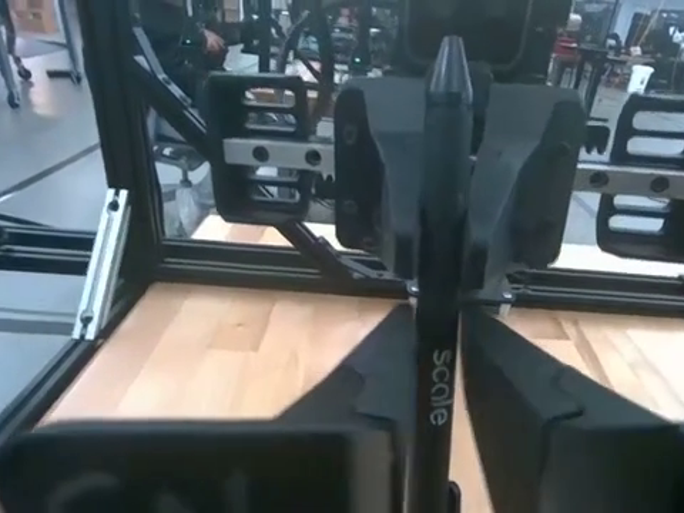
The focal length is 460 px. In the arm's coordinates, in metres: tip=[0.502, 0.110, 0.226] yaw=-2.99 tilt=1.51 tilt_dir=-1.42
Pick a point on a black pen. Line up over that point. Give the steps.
Black pen: pixel (432, 257)
Going straight down, the gripper lands at: (443, 334)
Offset right in the image ≈ -0.006 m
Offset up in the image ≈ -0.006 m, after correcting for the viewing angle (in raw pixels, the point is above the landing spot)
Image right, in the arm's axes = (cos(yaw), sin(yaw)) = (cos(-2.99), sin(-2.99)) = (-0.989, -0.151)
Image up, in the arm's axes = (-sin(yaw), cos(yaw)) = (0.151, -0.989)
Move = offset right × image right + offset up × image up = -0.006 × (-0.989, -0.151) + (-0.006) × (0.151, -0.989) = (0.005, 0.007) m
Goal = tip + move = (0.502, 0.110) + (0.005, 0.007) = (0.507, 0.117) m
Distance to move = √(0.005² + 0.007²) = 0.009 m
Lined up before moving (within 0.02 m)? 0.009 < 0.02, so yes
